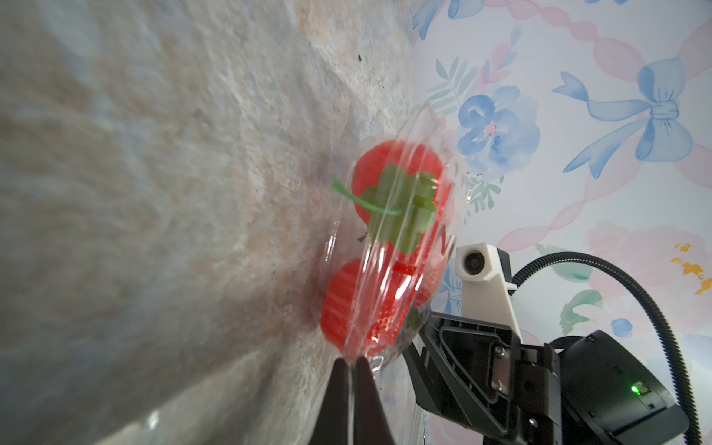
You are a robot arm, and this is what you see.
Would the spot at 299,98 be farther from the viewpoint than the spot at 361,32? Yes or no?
No

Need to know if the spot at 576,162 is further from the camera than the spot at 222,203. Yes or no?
Yes

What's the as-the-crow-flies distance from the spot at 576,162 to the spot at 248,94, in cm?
55.4

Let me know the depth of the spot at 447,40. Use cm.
48.7

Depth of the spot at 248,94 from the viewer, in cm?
8.3

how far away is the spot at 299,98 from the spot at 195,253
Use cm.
7.7

